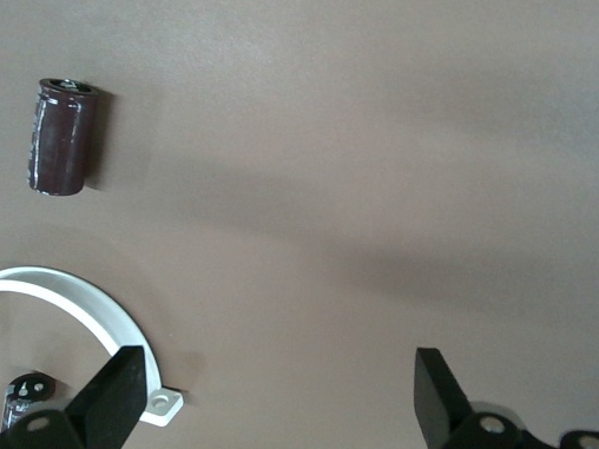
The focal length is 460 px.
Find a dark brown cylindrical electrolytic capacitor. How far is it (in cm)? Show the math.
Position in the image: (65, 112)
Endpoints: (53, 195), (71, 81)
Span in the image = sqrt((71 - 53)^2 + (195 - 81)^2) = 115 px
Actual span: about 6.6 cm
Distance from the camera = focal length * actual span / span in the image = 460 * 6.6 / 115 = 26.4 cm
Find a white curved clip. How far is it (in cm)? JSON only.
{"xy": [63, 289], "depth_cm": 28.8}
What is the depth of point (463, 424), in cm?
10.7
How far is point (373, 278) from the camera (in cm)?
26.9
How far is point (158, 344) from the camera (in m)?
0.308
